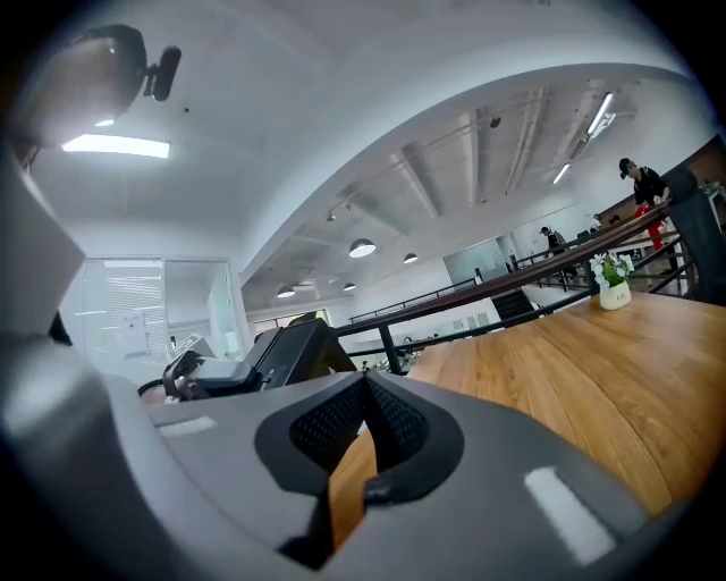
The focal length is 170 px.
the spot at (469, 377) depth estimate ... 18.6 in.
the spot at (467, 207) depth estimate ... 238.3 in.
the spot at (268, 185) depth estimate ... 82.6 in.
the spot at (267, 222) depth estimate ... 80.7 in.
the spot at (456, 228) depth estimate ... 250.7 in.
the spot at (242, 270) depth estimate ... 99.7 in.
